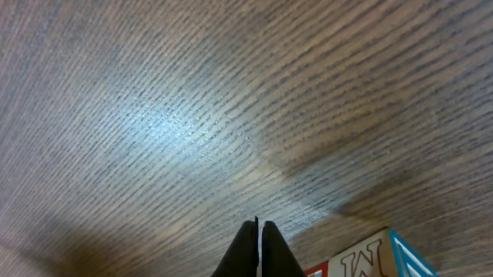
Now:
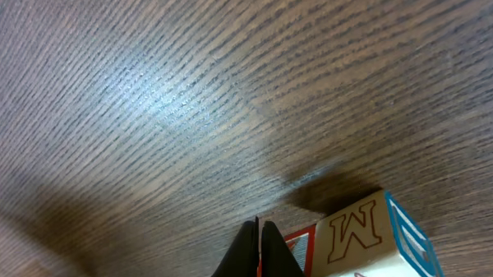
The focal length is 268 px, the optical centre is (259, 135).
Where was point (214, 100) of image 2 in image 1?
[230, 152]
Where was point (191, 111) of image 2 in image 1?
[209, 162]
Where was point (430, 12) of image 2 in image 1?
[413, 77]
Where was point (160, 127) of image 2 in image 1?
[181, 176]
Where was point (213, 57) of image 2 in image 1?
[228, 117]
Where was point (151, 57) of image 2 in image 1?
[174, 116]
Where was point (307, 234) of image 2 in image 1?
[321, 271]
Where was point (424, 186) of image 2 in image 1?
[425, 224]
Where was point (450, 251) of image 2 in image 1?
out of view
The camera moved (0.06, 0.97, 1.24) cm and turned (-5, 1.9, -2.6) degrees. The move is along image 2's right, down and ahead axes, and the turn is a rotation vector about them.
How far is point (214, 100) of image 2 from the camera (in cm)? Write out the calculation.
In image 1: (230, 152)
Lens distortion: small
Without the rotation = (230, 152) rotated by (5, -1.9, 2.6) degrees = (221, 127)
Shift in y = 127 - 100 = 27 px
Pixels from centre = 127 - 135 = -8 px
Depth = (focal length * move down - pixels from centre * move ahead) / shift = (268 * 0.97 - (-8) * 1.24) / 27 = (259.96 - (-9.92)) / 27 = 269.88 / 27 = 10.0 cm
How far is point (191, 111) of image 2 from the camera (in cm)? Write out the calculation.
In image 1: (209, 162)
Lens distortion: small
Without the rotation = (209, 162) rotated by (5, -1.9, 2.6) degrees = (199, 136)
Shift in y = 136 - 111 = 25 px
Pixels from centre = 136 - 135 = 1 px
Depth = (focal length * move down - pixels from centre * move ahead) / shift = (268 * 0.97 - 1 * 1.24) / 25 = (259.96 - 1.24) / 25 = 258.72 / 25 = 10.3 cm
